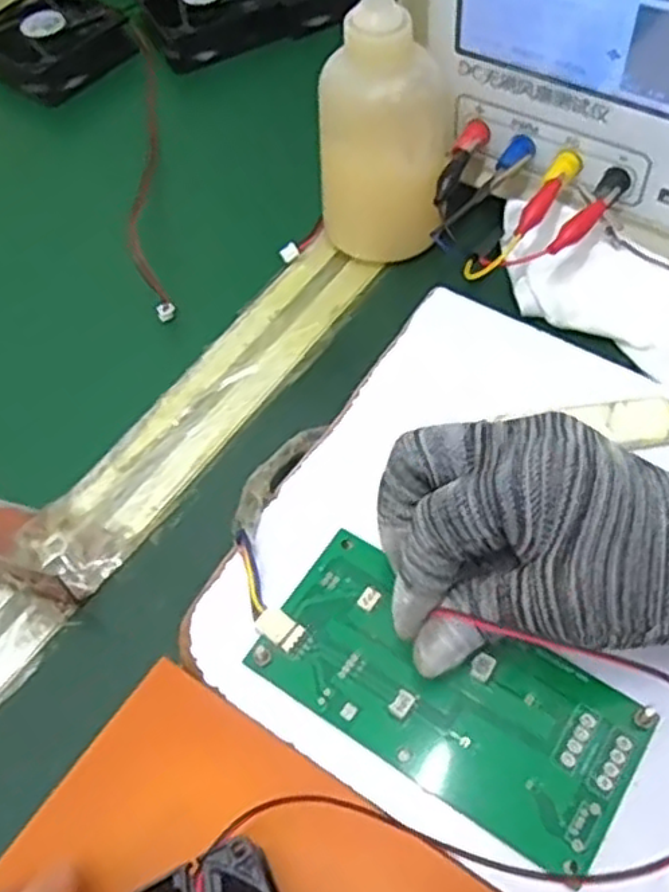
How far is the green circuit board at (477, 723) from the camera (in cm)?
29.2
